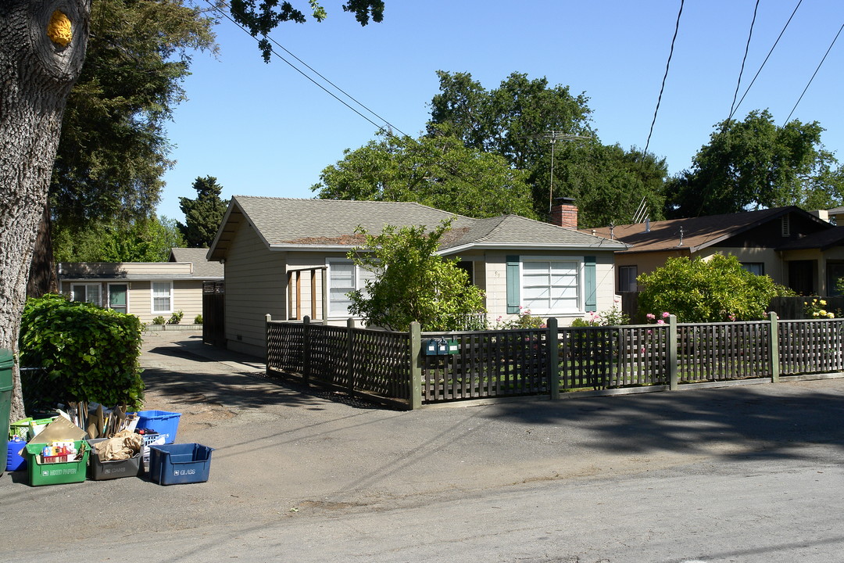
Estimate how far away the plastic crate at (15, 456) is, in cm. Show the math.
Edge pixels: (15, 440), (15, 471)
Actual size: about 33.0 cm
Size in pixels = 471 - 440 = 31 px
Focal length: about 720 px
Depth = focal length * actual size / size in pixels = 720 * 33.0 / 31 = 766.5 cm
